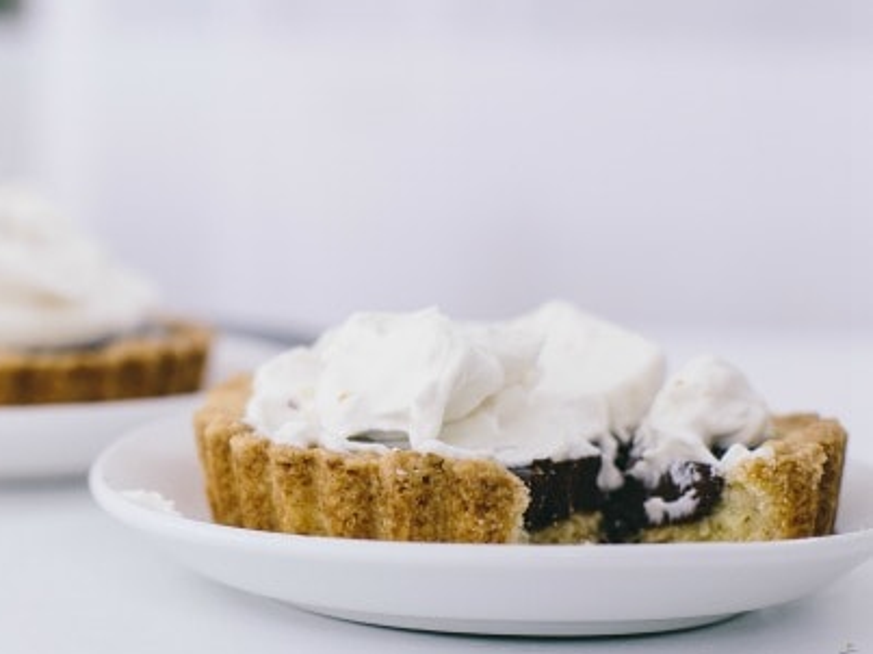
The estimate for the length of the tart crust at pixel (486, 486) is 0.11 m.
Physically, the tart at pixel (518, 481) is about 0.12 m in length.
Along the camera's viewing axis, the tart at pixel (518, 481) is 0.49 m out.
